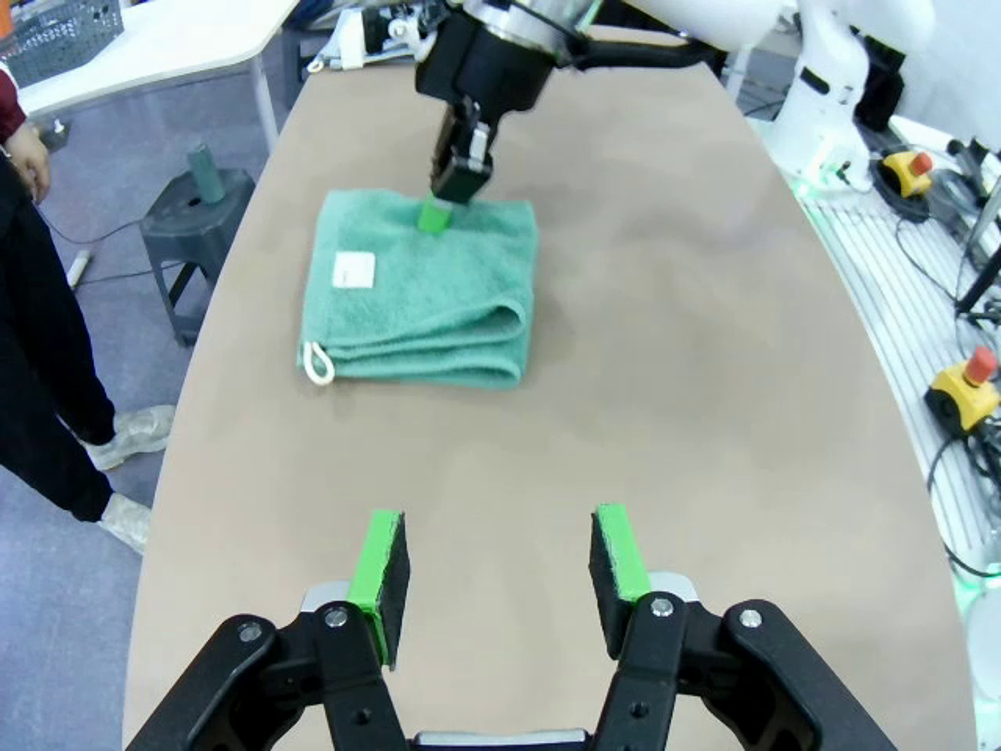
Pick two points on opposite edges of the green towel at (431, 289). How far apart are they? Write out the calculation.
True span ~ 17.7 cm
Edge pixels: (309, 280), (532, 298)
Span in the image = sqrt((532 - 309)**2 + (298 - 280)**2) = 224 px
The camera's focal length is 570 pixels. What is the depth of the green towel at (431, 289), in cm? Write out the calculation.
Distance from the camera = focal length * true span / span in the image = 570 * 17.7 / 224 = 45.0 cm
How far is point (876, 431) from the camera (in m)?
0.400
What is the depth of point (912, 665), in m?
0.292
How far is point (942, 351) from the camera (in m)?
0.639
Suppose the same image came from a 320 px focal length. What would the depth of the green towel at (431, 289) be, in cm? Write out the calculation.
Distance from the camera = focal length * true span / span in the image = 320 * 17.7 / 224 = 25.3 cm
